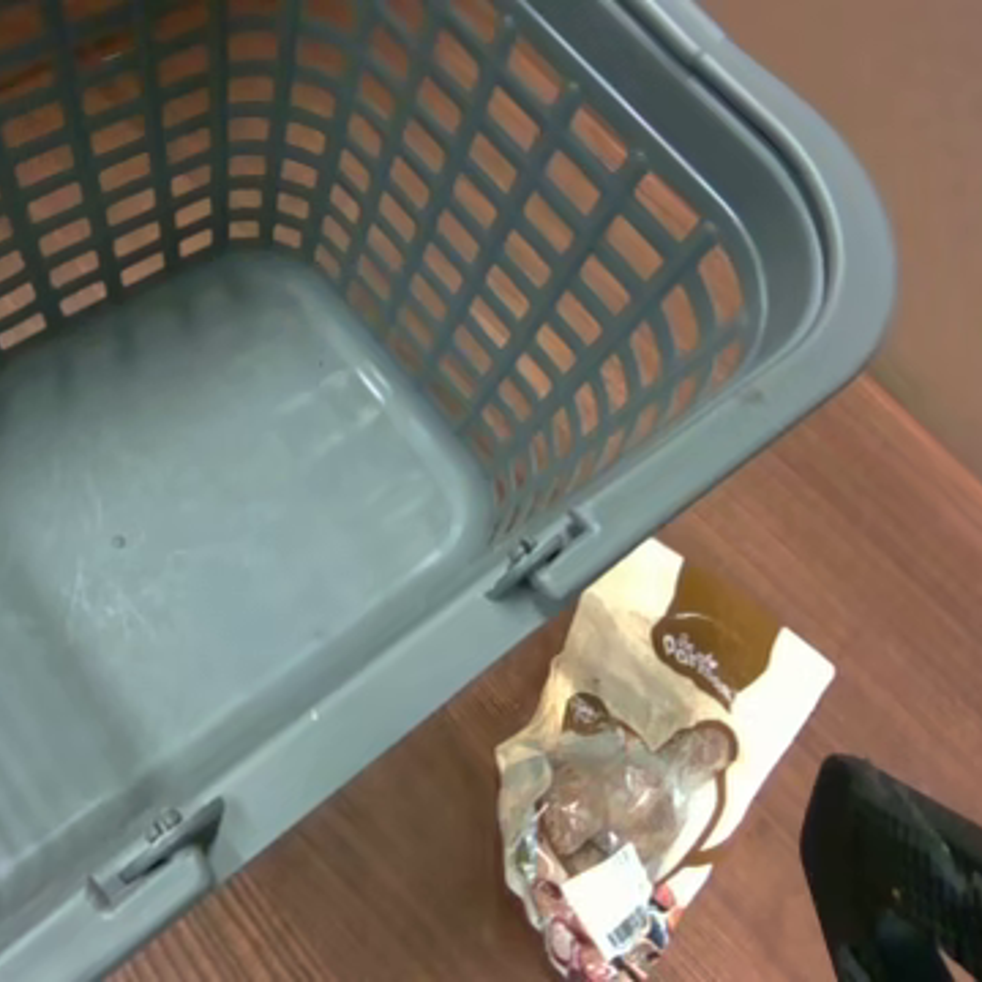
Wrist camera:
the snack bag near 686,683 forward distance from tips along the tool axis	288 mm
lens-to-grey basket near 124,358 distance	476 mm
the grey basket near 124,358 left-right relation to gripper	left
the snack bag near 686,683 sideways distance from gripper	right: 163 mm
